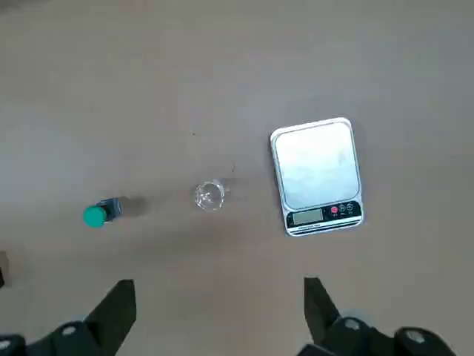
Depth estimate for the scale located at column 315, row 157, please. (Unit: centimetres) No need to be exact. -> 51cm
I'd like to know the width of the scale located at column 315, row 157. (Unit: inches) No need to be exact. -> 6in
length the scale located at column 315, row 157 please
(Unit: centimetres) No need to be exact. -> 20cm
